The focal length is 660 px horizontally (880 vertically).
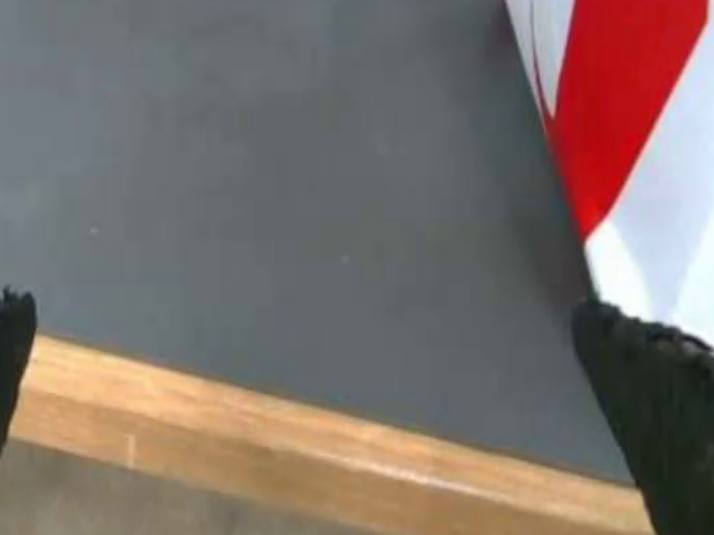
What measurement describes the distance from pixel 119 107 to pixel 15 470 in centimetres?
94.3

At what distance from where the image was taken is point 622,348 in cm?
12.0

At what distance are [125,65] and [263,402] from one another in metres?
0.191

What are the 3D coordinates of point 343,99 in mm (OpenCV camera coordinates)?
(-8, -64, 346)

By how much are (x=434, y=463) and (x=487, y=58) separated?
227 mm

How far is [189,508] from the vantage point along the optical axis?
42.08 inches

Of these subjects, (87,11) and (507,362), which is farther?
(87,11)

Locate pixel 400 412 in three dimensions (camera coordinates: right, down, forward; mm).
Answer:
(13, 36, 222)

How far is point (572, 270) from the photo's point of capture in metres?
0.282

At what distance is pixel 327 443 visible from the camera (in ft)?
0.711

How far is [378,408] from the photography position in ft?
0.725

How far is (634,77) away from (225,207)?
5.99 inches

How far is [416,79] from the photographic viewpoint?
0.370m

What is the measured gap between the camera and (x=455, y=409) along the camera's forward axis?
22.6 centimetres

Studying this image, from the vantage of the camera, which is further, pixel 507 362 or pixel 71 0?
pixel 71 0

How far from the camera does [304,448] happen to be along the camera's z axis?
215 mm

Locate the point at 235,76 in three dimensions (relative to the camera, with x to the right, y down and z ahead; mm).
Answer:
(-65, -75, 346)

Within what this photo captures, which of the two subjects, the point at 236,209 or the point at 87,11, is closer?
the point at 236,209

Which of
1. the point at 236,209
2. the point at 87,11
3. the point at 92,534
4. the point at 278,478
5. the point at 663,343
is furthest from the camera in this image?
the point at 92,534

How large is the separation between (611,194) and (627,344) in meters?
0.123

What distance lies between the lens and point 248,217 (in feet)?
0.900

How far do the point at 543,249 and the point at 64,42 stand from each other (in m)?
0.258

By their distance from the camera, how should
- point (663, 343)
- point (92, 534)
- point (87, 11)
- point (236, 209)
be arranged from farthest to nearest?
point (92, 534), point (87, 11), point (236, 209), point (663, 343)
